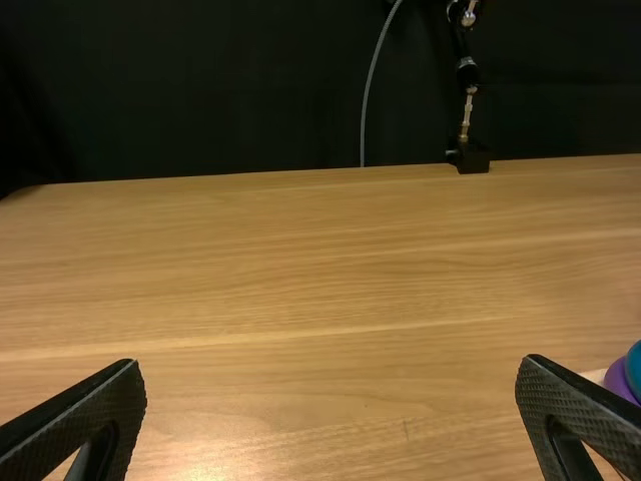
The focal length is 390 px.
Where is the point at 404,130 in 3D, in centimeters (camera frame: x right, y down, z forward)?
(13.9, -18.7, 67.8)

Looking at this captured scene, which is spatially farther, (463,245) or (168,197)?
(168,197)

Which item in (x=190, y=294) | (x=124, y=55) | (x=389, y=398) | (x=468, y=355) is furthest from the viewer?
(x=124, y=55)

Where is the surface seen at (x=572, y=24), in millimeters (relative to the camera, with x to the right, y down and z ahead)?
(402, -346, 628)

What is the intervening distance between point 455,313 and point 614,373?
0.385 ft

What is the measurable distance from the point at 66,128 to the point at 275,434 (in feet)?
2.089

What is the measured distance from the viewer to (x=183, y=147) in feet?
2.198

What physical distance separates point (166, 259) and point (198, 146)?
0.323m

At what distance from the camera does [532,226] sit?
0.444m

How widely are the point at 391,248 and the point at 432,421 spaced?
0.657 ft

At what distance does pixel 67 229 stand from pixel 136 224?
0.081 meters

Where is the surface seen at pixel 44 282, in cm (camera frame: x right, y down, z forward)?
(-27.1, 4.2, 37.6)

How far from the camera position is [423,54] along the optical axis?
618 mm

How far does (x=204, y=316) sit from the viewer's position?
1.085 feet

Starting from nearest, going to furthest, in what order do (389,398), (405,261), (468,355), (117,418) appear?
1. (117,418)
2. (389,398)
3. (468,355)
4. (405,261)

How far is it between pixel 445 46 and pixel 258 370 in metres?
0.571

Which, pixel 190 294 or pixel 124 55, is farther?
pixel 124 55

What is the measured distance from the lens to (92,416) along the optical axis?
0.064 m

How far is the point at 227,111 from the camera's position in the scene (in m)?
0.645

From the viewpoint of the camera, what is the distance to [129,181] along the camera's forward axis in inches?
23.07

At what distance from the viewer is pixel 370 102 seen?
2.139 ft

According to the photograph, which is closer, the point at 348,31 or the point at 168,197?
the point at 168,197

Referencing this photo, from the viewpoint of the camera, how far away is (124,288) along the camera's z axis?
1.200ft
